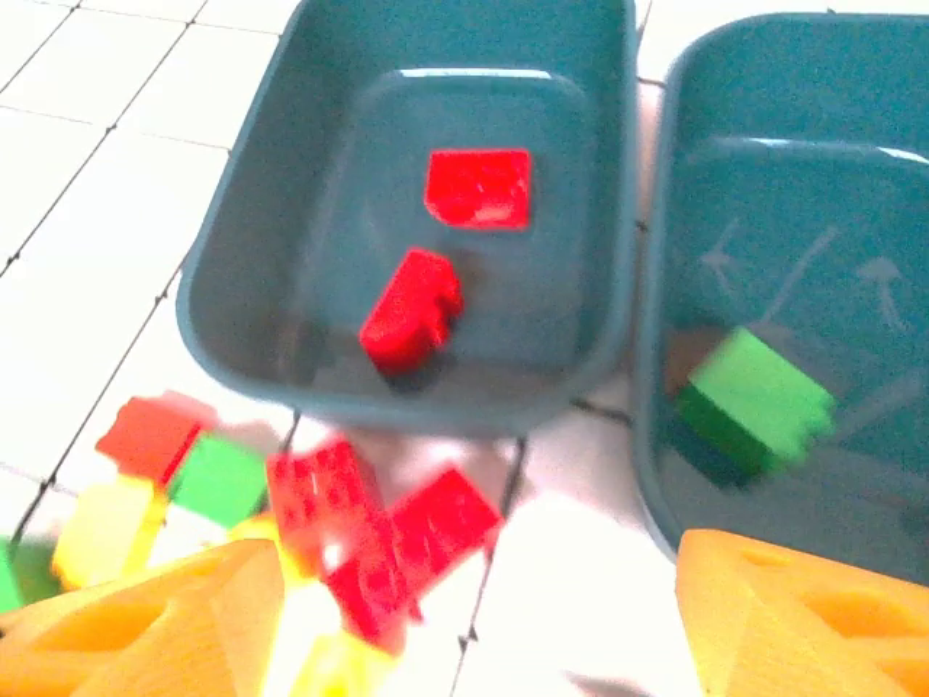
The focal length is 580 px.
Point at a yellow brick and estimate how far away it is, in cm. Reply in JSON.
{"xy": [105, 545], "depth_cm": 22.5}
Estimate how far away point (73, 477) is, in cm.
25.5
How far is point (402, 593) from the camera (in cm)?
19.9
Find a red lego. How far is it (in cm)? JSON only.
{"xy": [408, 325], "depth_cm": 23.2}
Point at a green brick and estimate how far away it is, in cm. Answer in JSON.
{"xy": [221, 482], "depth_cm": 22.1}
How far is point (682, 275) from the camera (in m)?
0.26
